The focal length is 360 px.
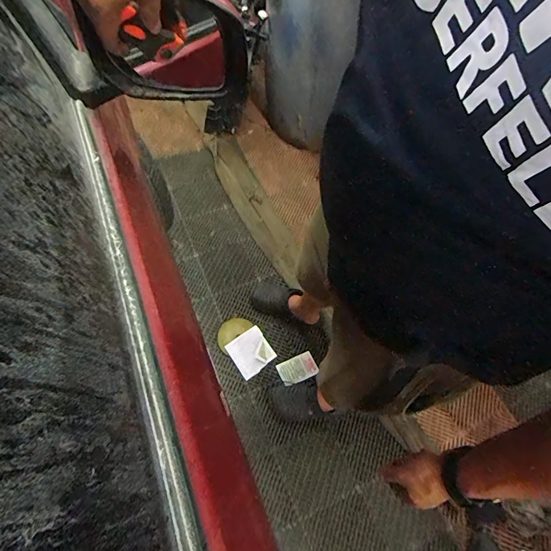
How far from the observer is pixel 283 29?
1532 millimetres

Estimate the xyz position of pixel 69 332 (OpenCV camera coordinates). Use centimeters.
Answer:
(-12.7, 3.5, 22.1)

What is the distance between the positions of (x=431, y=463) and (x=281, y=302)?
0.99m

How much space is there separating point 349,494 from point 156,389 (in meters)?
1.11

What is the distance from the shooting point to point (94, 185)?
42.1cm

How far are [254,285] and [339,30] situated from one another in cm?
103.3

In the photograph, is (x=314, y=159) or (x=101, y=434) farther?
(x=314, y=159)

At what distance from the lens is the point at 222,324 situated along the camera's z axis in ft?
4.61

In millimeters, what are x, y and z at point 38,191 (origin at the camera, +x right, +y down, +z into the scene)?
(-173, -62, 264)

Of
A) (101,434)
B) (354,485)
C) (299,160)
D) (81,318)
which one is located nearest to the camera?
(101,434)

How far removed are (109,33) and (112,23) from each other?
0.040 ft

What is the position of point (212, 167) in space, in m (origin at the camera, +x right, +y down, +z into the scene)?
(-0.317, -0.544, 1.819)

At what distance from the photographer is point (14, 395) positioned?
0.16m

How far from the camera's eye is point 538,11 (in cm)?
16.2

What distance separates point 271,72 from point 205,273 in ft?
3.29

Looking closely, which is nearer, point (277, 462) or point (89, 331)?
point (89, 331)

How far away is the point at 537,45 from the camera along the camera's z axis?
0.16m

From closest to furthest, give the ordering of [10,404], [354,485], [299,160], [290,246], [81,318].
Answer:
[10,404] → [81,318] → [354,485] → [290,246] → [299,160]

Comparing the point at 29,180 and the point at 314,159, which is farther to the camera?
the point at 314,159

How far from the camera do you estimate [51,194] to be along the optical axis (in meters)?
0.28

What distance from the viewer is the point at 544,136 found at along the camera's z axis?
0.17 m

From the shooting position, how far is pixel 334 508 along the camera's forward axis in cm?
115.0

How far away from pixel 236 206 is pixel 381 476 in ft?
4.12
